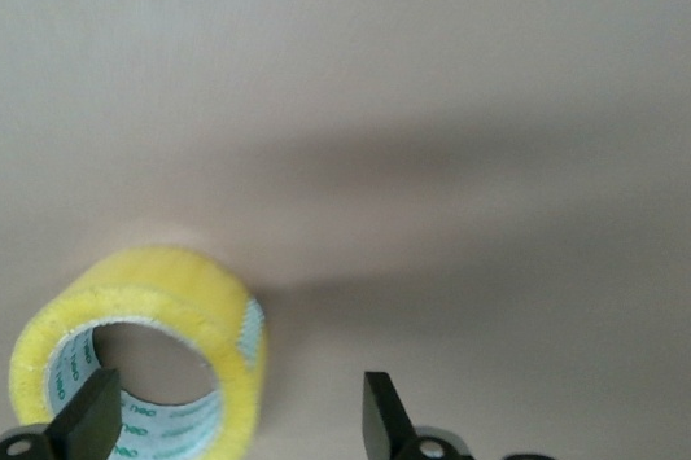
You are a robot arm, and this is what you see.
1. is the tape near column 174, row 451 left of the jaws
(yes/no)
yes
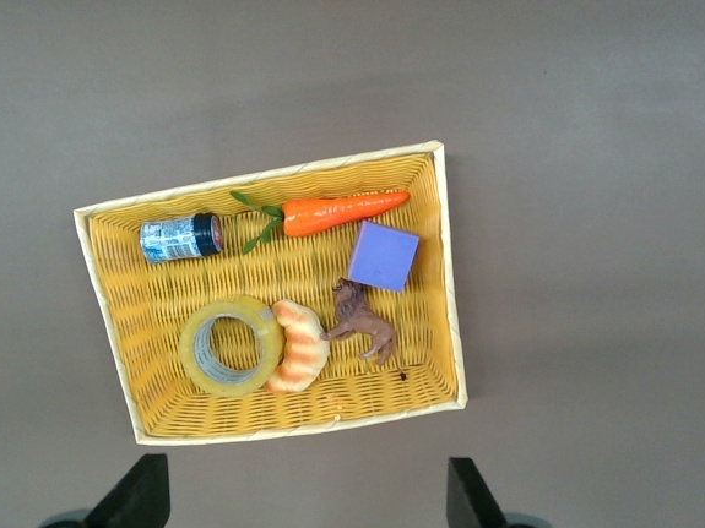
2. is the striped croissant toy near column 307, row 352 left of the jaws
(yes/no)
yes
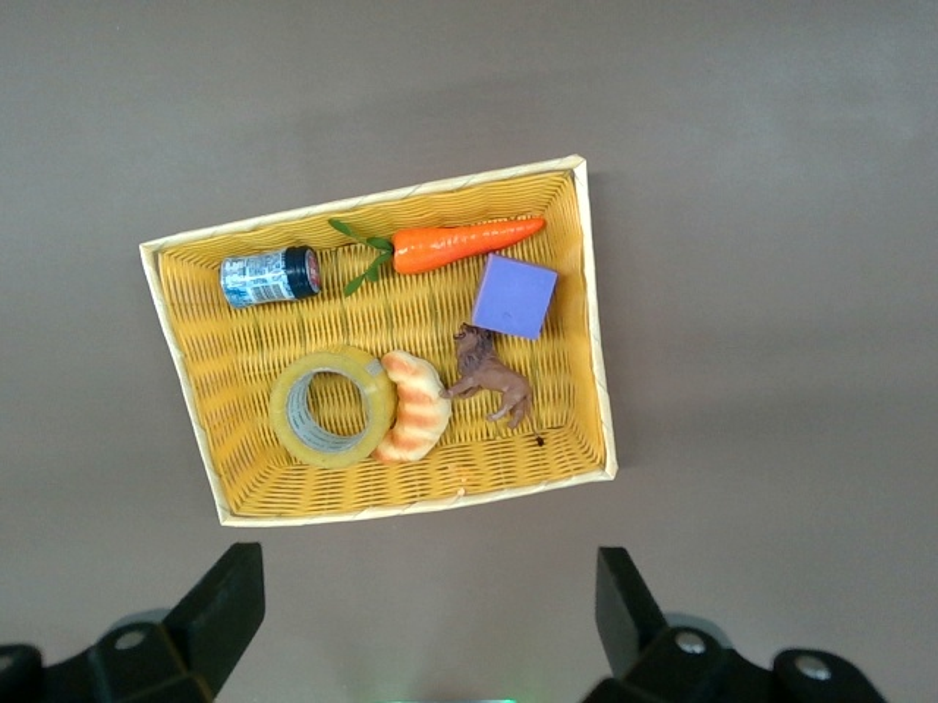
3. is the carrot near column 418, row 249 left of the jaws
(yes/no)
yes
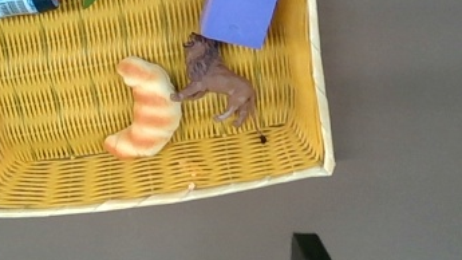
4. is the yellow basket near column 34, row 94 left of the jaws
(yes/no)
yes
